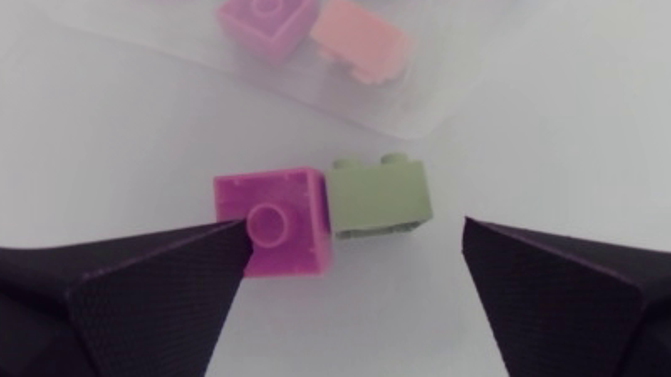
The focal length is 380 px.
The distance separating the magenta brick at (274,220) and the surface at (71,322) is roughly 7.1 cm.
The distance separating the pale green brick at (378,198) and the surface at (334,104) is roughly 6.8 cm.
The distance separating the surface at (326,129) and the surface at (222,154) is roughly 4.4 cm.
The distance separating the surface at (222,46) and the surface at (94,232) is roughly 10.3 cm.
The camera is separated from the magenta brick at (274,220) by 10.7 cm.
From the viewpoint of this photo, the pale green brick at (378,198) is 10.0 cm away.
